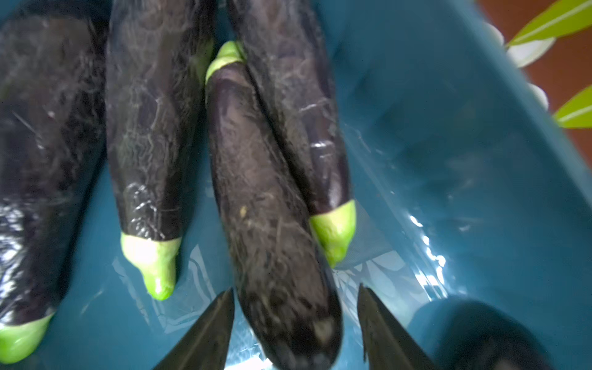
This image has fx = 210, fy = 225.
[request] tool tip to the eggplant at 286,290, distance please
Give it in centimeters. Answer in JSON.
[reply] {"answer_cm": 2.5}
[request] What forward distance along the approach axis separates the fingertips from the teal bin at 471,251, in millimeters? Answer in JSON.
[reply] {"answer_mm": 24}
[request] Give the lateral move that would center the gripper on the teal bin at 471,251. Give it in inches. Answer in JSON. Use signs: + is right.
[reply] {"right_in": 3.8}
